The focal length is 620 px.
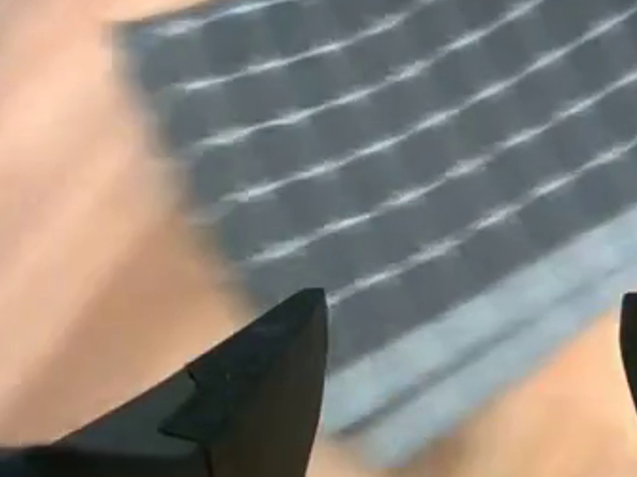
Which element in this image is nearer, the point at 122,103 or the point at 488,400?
the point at 488,400

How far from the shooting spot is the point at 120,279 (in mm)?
322

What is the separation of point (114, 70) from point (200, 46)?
5.0 centimetres

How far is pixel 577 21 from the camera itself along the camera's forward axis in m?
0.311

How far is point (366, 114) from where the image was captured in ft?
1.086

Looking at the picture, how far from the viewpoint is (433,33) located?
13.31 inches

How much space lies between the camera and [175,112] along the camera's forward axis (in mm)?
352

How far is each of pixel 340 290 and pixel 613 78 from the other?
0.594 feet

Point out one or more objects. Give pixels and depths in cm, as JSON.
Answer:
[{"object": "grey cloth", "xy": [529, 116], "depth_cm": 31.1}]

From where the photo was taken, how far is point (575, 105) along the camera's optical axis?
1.001 ft

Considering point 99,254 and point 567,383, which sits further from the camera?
point 99,254

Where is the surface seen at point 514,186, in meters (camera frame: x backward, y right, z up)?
(-0.301, 0.100, 0.027)

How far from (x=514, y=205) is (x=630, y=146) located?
0.066m

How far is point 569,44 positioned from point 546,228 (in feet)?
0.353

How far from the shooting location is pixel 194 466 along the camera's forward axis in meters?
0.058

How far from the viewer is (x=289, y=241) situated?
313mm

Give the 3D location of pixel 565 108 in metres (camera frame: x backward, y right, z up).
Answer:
(-0.306, 0.131, 0.069)

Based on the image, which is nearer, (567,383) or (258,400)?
(258,400)
